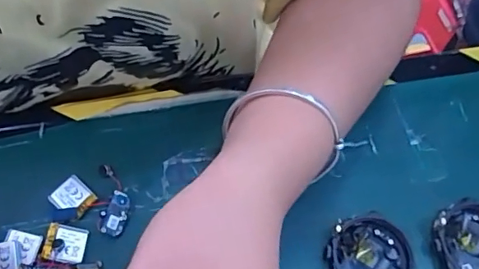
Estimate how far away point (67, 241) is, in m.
0.29
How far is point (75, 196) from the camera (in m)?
0.31
